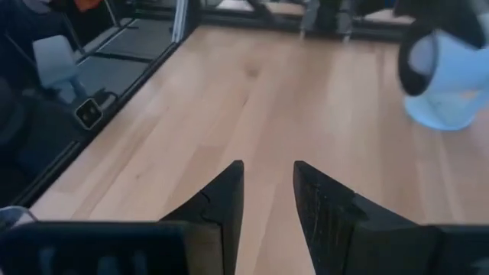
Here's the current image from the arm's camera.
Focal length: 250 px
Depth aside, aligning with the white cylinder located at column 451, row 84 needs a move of 276 mm to the right and 4 mm up.
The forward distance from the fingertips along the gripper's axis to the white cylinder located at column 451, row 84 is 246 mm.
